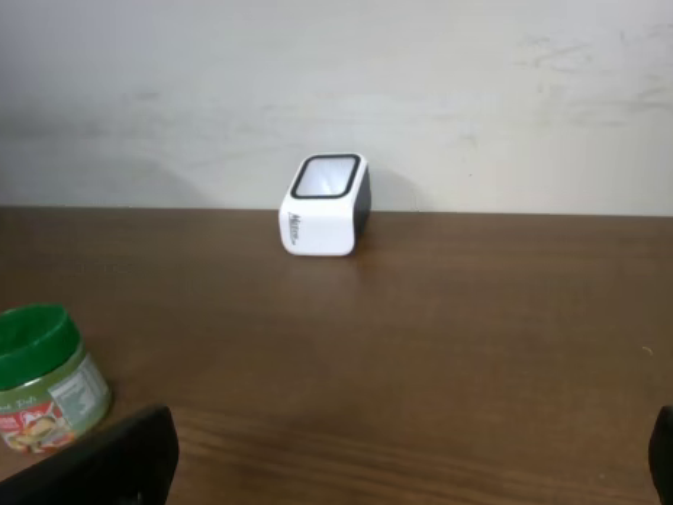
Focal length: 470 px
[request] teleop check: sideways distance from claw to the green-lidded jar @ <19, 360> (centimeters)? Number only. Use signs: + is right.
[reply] -24.2
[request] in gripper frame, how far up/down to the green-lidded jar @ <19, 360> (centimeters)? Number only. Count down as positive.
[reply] 10.6
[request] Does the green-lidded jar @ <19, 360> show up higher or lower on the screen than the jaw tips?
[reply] higher
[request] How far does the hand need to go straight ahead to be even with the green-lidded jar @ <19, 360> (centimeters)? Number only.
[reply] 16.4
